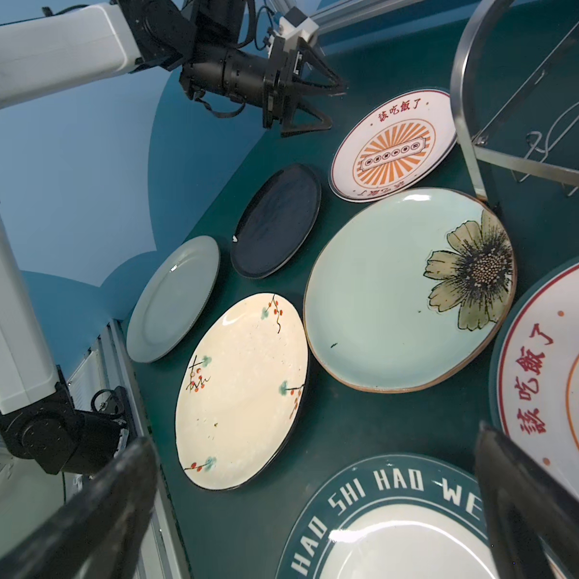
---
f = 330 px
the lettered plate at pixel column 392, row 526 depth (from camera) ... 8.7 in
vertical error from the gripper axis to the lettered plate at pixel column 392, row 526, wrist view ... 6.3 in down
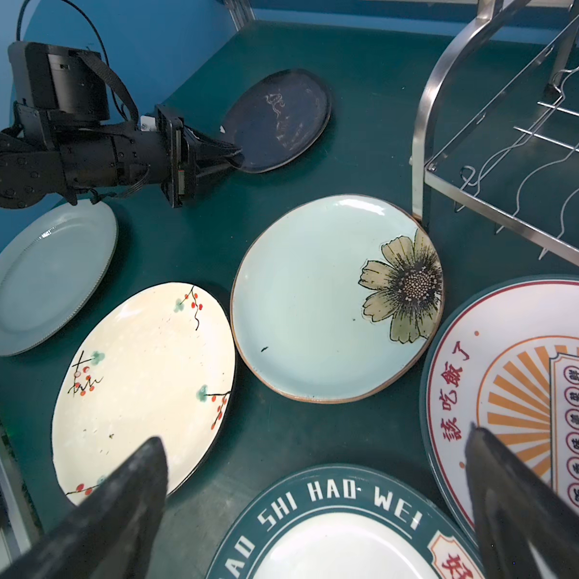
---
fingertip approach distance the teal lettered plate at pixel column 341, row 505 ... 2.7 in
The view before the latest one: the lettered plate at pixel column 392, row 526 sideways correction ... 2.4 in to the right
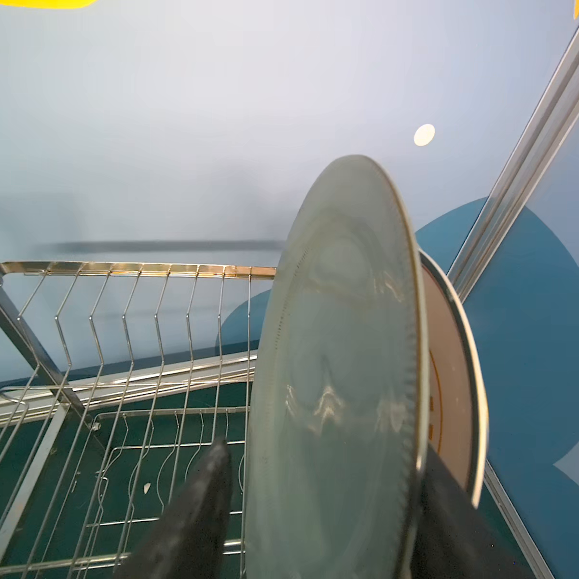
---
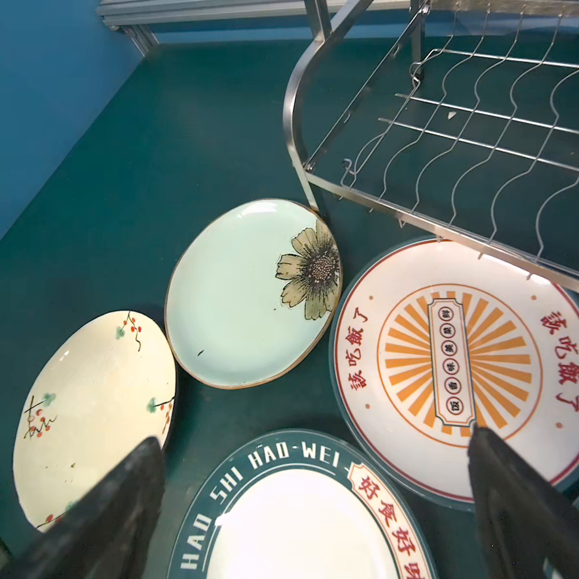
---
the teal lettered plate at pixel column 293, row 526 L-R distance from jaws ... 0.3 in to the left
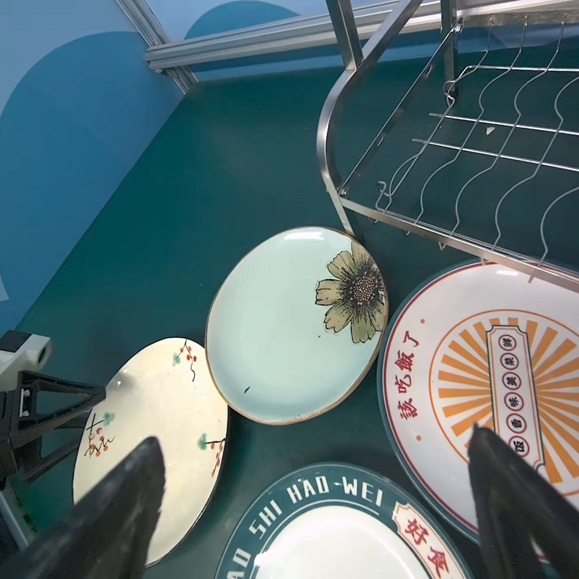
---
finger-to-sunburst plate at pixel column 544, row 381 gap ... 9.2 in
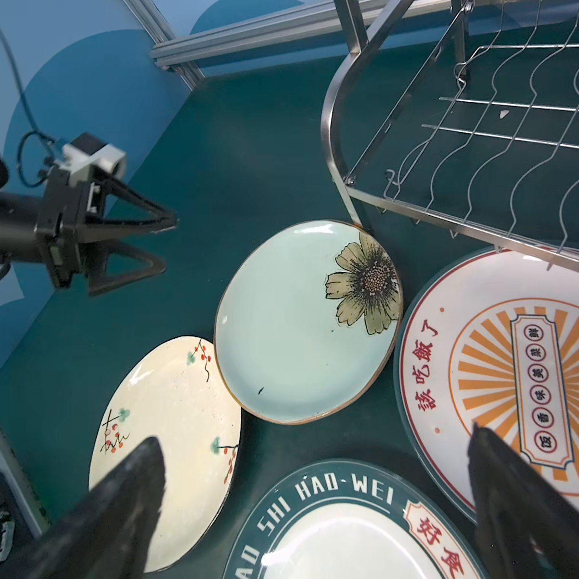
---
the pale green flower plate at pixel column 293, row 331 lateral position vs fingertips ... 0.4 in to the left
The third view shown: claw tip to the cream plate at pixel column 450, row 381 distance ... 3.3 in
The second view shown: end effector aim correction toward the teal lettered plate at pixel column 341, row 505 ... 1.0 in to the right / 6.1 in down
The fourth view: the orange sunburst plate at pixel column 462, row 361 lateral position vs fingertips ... 5.2 in to the right
